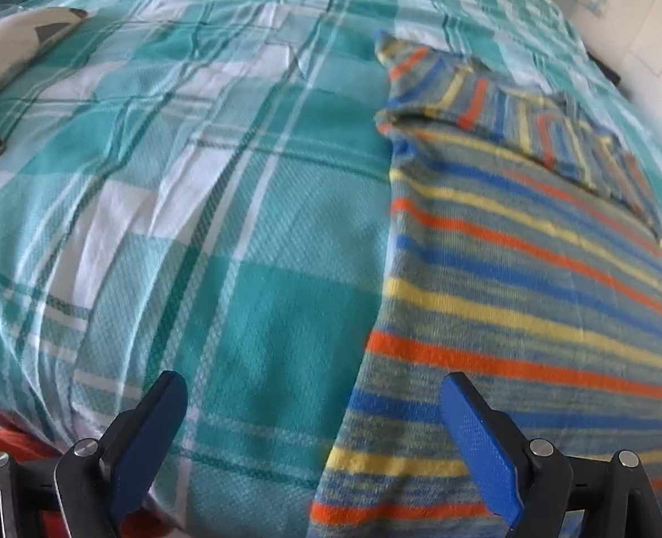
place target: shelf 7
In terms of depth, which comes first from the camera: the spot at [435, 163] or the striped sweater at [529, 290]?
Answer:
the striped sweater at [529, 290]
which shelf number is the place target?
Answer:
Shelf 7
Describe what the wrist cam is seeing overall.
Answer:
A striped knit cloth item, in grey-blue with orange, yellow and blue bands, lies on the right over a green and white plaid cover. Its far end is folded over. Two black gripper fingers with blue pads show at the bottom edge, and a bit of a pale item with a dark pattern is at the top left.
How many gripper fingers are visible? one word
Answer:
Two
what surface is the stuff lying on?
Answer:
It's on a green and white plaid cloth, which looks like a bedspread.
